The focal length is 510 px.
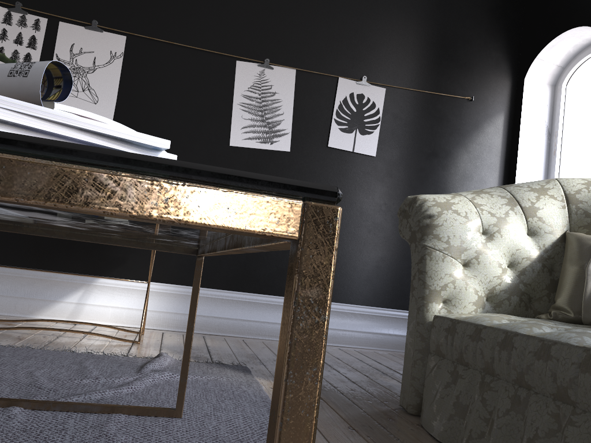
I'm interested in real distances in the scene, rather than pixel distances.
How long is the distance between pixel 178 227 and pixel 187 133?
3228 millimetres

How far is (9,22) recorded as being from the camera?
3533 millimetres

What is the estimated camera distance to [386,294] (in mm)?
4069

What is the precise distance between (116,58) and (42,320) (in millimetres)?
1889

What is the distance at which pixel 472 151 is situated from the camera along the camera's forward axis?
4.31m

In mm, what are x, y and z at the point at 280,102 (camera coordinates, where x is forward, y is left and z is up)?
(3948, 114, 998)

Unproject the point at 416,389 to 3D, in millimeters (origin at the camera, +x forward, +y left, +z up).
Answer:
(2070, -489, -639)

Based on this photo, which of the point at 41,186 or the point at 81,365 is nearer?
the point at 41,186

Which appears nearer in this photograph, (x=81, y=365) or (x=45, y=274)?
(x=81, y=365)

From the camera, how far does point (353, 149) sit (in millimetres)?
4052

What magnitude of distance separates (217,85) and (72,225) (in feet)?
9.75

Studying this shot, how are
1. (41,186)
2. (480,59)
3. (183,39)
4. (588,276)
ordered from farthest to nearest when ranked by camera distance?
(480,59)
(183,39)
(588,276)
(41,186)

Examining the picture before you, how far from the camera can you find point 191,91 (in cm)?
380

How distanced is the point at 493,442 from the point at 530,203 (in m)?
1.19

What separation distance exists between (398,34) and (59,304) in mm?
3329

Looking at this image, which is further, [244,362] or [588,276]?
[244,362]

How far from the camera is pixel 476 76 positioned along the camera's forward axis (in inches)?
172

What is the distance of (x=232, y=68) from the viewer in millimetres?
3877

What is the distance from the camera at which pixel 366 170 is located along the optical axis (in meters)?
4.08

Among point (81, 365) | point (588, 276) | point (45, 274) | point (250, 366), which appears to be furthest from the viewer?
point (45, 274)

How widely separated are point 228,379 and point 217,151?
201 centimetres

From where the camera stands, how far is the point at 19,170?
10.3 inches

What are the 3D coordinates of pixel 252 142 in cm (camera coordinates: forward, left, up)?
(388, 33, 68)
